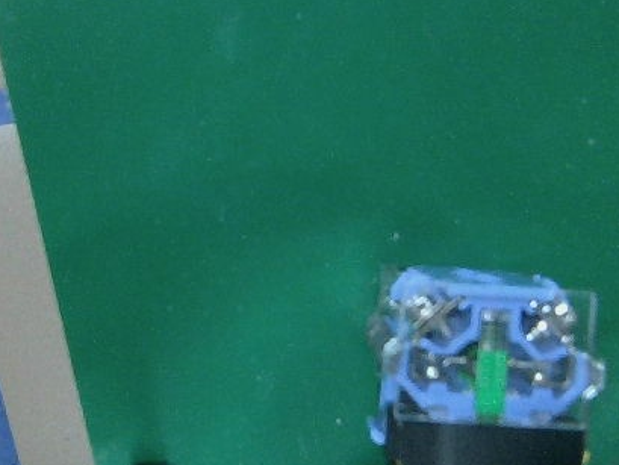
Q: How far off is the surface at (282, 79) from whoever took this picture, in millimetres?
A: 128 millimetres
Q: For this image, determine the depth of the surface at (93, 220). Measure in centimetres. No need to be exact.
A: 13 centimetres
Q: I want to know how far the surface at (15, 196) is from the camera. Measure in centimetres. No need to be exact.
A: 20 centimetres
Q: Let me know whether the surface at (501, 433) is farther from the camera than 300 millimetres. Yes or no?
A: no
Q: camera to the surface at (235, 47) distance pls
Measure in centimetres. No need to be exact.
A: 13 centimetres
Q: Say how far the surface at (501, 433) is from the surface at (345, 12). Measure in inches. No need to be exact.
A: 3 inches
